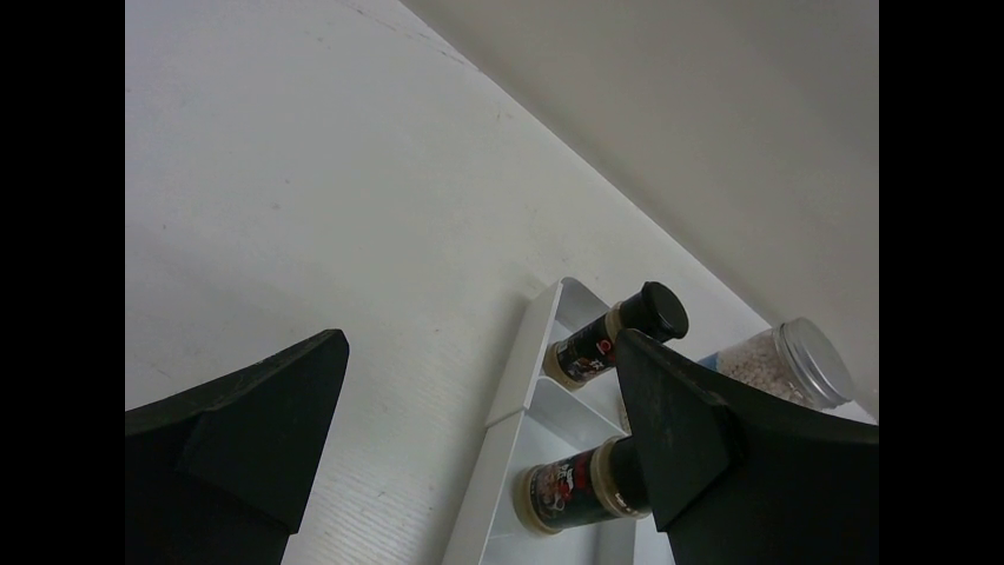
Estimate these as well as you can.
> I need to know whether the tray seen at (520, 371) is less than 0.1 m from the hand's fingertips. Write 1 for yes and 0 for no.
0
